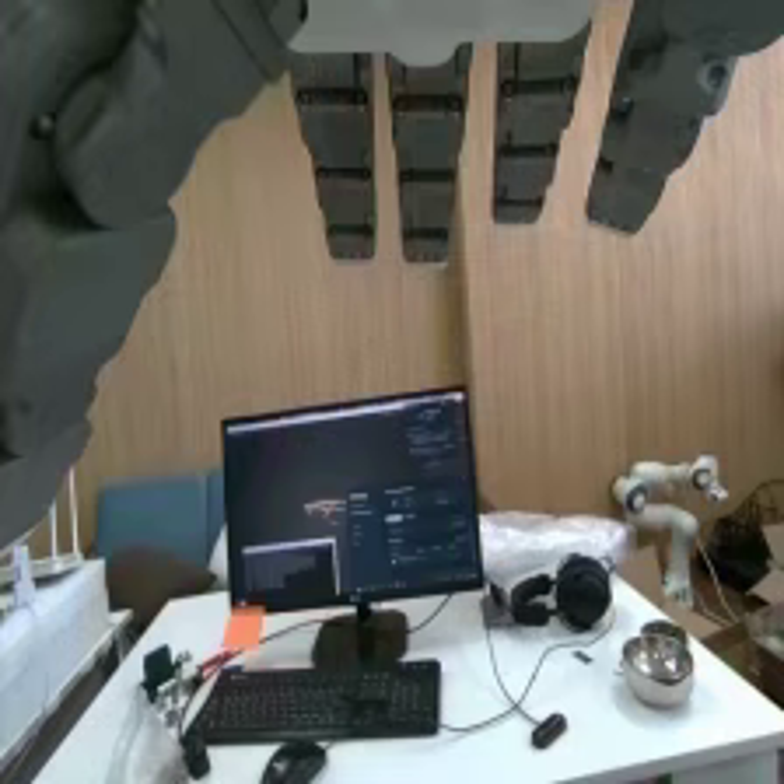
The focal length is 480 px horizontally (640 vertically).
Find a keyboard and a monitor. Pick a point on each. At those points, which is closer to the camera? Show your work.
Keyboard: pixel (316, 701), depth ≈ 85.6 cm
Monitor: pixel (351, 509), depth ≈ 102.3 cm
Compare the depths: 85.6 < 102.3
Closer: keyboard
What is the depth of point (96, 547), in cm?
231.4
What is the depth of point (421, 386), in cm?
278.5
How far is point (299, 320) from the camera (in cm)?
269.9
